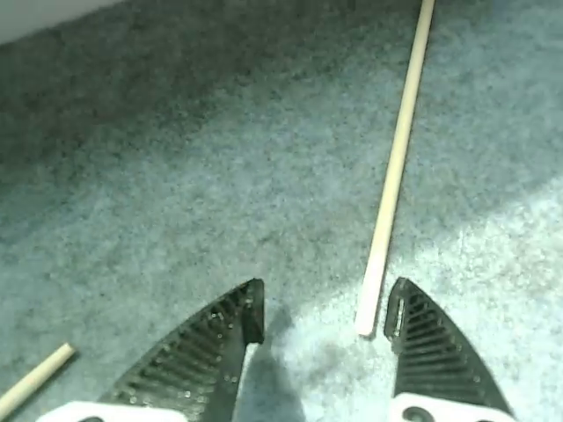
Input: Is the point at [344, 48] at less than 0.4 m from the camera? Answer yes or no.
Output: yes
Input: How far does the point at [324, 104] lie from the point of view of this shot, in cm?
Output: roughly 19.3 cm
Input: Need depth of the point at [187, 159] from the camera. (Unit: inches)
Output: roughly 7.4 in
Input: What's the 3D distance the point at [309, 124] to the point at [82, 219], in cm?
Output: roughly 11.3 cm
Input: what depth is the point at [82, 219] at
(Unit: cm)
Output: roughly 18.1 cm
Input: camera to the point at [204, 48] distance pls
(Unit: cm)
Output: roughly 22.2 cm
